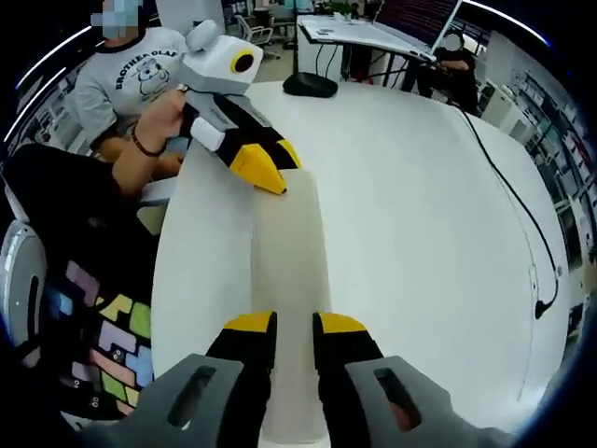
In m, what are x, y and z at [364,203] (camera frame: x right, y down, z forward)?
(0.073, -0.022, 0.199)

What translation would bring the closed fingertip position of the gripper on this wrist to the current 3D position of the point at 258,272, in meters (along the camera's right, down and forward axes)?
(-0.038, -0.021, 0.011)

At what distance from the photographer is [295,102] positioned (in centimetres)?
28.8

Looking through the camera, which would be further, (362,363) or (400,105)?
(400,105)

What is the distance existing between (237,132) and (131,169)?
0.23 m

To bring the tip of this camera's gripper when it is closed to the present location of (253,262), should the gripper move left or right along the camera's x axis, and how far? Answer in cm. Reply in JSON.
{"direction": "left", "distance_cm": 4.3}

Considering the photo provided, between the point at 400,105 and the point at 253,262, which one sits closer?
the point at 253,262

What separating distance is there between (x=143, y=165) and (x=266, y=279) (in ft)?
0.90

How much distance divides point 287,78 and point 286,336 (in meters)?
0.38

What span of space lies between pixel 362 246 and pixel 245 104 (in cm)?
20.1

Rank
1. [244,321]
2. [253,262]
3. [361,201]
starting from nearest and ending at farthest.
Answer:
[244,321]
[253,262]
[361,201]

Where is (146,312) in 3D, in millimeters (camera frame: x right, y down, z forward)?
(-182, 107, 172)

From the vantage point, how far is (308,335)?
4.63 inches

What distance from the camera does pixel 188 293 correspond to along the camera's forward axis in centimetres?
15.9

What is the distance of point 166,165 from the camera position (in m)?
0.34

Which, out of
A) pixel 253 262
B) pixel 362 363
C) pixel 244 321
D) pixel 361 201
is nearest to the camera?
pixel 362 363

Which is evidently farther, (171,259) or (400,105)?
(400,105)

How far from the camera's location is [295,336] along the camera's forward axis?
0.388ft

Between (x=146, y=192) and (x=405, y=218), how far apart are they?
0.45 metres

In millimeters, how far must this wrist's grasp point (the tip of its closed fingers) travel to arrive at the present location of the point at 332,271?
49

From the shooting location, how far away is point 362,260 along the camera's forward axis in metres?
0.17

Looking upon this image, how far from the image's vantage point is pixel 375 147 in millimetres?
238

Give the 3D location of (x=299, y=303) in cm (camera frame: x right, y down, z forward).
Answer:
(0.3, 5.5, 12.8)

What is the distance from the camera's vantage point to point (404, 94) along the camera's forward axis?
0.33 metres

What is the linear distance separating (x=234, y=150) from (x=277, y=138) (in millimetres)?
63

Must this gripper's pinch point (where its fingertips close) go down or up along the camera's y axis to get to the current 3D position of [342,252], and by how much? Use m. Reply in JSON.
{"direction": "up", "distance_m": 0.030}

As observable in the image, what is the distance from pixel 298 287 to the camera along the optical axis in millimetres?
133
